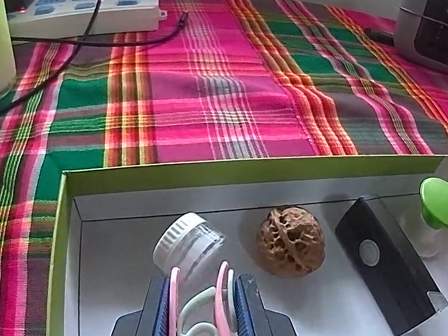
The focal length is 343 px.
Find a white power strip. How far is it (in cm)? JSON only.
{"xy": [85, 11], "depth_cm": 26.8}
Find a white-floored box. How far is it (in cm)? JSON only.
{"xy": [68, 244], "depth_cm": 13.1}
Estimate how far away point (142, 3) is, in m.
0.280
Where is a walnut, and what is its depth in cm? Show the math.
Pixel: (292, 244)
Endpoints: (288, 207), (292, 276)
Span in pixels = sqrt((292 - 288)^2 + (276 - 207)^2) = 69 px
True span: about 2.9 cm
Depth = focal length * true span / span in pixels = 343 * 2.9 / 69 = 14.4 cm
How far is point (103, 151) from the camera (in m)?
0.190
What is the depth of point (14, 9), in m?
0.269
